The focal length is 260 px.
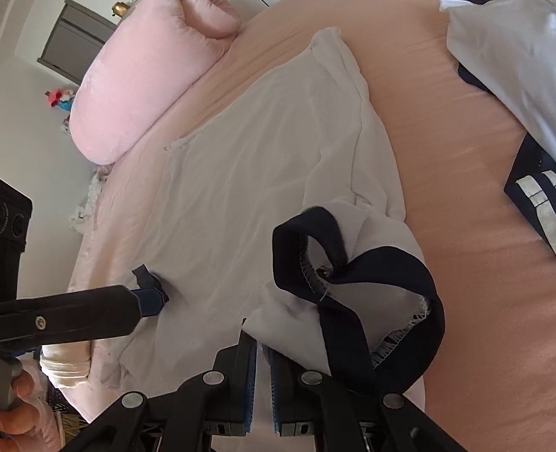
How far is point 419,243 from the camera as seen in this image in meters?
0.12

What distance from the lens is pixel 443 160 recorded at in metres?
0.13

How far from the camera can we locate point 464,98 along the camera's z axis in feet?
0.44

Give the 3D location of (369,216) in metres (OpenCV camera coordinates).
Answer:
(0.041, -0.005, 0.112)

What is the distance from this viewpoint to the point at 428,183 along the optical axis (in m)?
0.13

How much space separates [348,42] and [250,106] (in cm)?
15.8

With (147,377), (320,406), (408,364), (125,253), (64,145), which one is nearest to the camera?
(320,406)

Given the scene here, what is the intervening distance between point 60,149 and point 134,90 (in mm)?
1880

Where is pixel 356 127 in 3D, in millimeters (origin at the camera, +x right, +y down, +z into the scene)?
(57, -73, 177)

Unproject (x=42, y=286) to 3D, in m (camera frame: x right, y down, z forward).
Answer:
(-1.784, 0.394, 1.344)

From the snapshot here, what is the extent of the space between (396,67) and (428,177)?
0.441ft

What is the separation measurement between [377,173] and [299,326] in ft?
0.34

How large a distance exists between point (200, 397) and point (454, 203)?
0.14 m

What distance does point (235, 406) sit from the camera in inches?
2.47

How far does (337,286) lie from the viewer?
3.69 inches

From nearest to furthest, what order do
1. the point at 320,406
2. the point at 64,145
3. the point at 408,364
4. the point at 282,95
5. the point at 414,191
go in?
the point at 320,406 < the point at 408,364 < the point at 414,191 < the point at 282,95 < the point at 64,145

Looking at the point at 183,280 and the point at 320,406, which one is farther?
the point at 183,280

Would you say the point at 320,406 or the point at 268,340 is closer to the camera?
the point at 320,406

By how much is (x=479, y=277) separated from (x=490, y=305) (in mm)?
14

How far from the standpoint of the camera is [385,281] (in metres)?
0.09

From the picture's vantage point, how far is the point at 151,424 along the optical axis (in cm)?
5.2

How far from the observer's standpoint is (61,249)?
61.79 inches

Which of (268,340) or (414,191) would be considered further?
(414,191)
